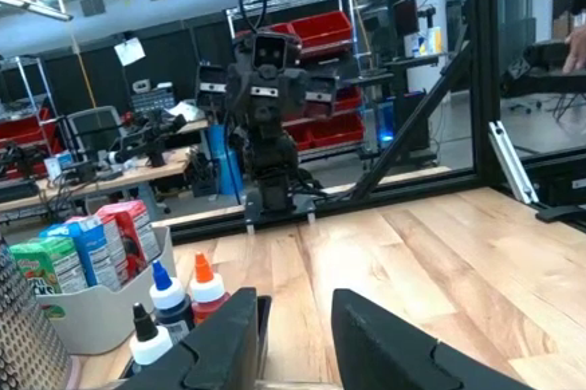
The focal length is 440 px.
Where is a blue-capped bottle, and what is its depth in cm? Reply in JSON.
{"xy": [174, 312], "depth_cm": 37.2}
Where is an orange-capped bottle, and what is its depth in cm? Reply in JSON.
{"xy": [209, 294], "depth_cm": 36.1}
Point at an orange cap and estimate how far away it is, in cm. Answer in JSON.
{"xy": [201, 264], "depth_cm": 36.4}
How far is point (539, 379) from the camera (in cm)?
32.1
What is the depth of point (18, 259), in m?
0.477
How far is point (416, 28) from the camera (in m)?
3.897
